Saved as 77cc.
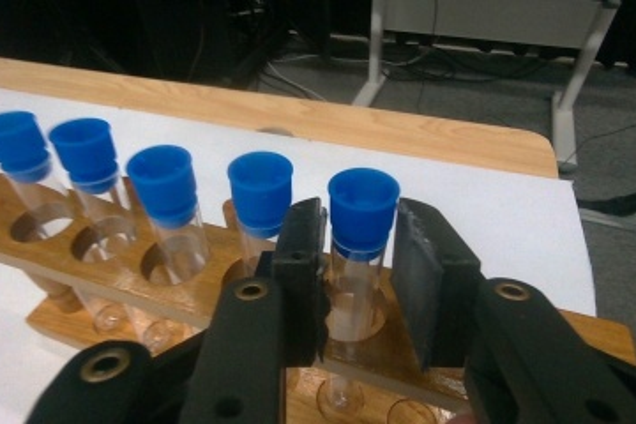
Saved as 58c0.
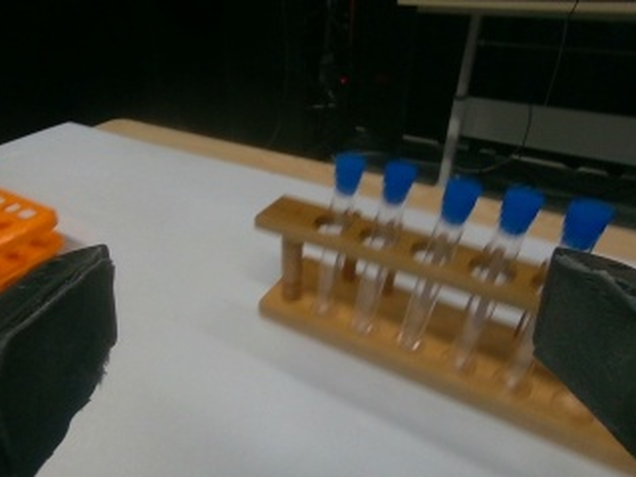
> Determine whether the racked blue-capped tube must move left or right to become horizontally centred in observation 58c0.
left
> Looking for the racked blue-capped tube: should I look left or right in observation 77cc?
left
